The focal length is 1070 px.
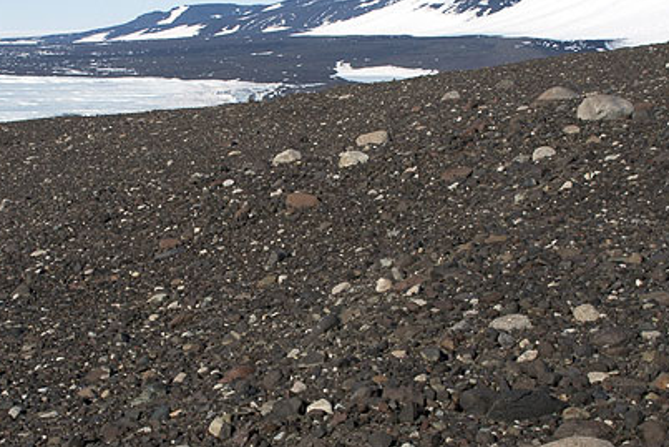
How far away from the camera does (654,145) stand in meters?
6.76

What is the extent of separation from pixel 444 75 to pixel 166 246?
522cm

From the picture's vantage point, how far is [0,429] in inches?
167

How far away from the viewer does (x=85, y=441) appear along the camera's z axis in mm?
4078

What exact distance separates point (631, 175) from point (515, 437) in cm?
295

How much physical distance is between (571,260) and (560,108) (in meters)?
2.92

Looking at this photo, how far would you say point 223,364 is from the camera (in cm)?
471

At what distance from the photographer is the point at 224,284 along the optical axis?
580 cm

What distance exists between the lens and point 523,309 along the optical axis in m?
4.77

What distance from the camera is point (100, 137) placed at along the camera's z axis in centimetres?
1000

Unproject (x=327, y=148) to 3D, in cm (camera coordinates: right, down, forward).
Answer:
(-5, -56, 805)

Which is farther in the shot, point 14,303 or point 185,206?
point 185,206

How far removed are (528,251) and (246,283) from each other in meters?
1.50

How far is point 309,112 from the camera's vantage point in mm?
9766

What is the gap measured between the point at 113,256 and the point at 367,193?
1.66 m

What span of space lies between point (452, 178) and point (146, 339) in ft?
8.31

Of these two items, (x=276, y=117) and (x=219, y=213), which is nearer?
(x=219, y=213)

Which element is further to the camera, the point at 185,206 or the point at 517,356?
the point at 185,206

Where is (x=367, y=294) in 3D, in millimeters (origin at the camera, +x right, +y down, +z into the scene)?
(160, 349, 5239)

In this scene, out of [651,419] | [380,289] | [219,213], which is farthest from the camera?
[219,213]

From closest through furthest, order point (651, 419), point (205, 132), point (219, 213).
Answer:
point (651, 419), point (219, 213), point (205, 132)

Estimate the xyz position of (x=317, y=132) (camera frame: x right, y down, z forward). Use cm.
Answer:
(-14, -74, 873)

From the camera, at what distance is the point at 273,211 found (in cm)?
679
